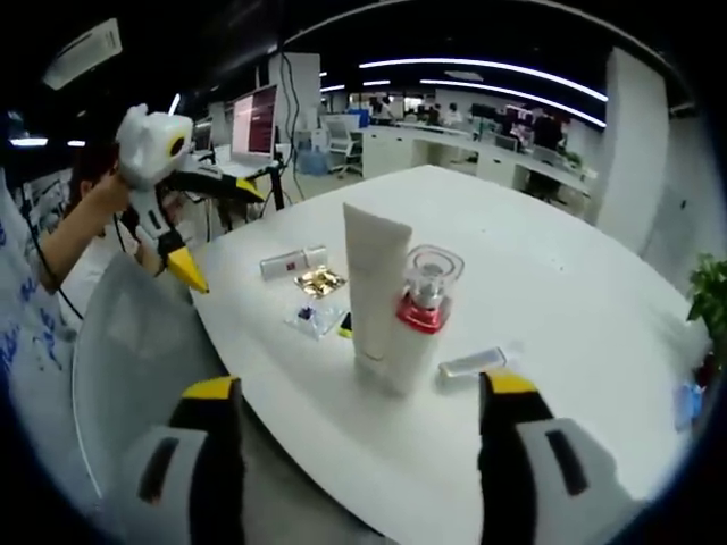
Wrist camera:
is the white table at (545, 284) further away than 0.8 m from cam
No
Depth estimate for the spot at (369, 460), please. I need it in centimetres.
17.8 cm
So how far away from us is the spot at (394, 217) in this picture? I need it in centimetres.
58.6 cm
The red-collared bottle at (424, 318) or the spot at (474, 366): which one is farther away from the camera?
The spot at (474, 366)
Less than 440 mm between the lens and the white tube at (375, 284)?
Yes
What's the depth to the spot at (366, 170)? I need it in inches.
118.5 in
